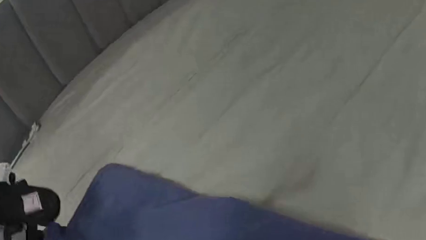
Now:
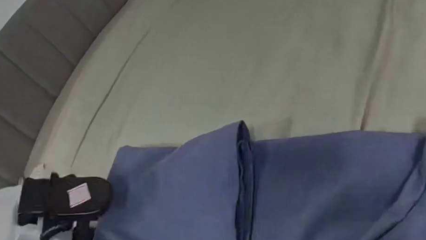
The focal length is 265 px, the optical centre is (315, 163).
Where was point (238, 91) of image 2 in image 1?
[386, 177]
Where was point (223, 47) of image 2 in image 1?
[357, 106]
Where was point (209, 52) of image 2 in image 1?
[339, 104]
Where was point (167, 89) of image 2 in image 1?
[278, 126]
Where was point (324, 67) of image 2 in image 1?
out of view
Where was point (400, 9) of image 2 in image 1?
out of view
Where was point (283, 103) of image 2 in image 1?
out of view
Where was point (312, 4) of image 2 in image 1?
out of view
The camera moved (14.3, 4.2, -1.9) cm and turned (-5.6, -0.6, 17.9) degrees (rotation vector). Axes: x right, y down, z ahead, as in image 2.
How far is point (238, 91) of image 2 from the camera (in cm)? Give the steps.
In image 1: (386, 177)
Lens distortion: small
Without the rotation = (386, 177) rotated by (5.6, 0.6, -17.9) degrees = (386, 128)
Disparity in x = 386 - 238 = 148 px
Pixels from centre = 386 - 315 = 71 px
Depth = (focal length * move right - pixels from centre * move ahead) / disparity = (265 * 14.3 - 71 * (-1.9)) / 148 = (3789.5 - (-134.9)) / 148 = 3924.4 / 148 = 26.5 cm
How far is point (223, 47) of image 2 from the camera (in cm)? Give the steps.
In image 1: (357, 106)
Lens distortion: too large to triangulate
Depth: about 30.6 cm
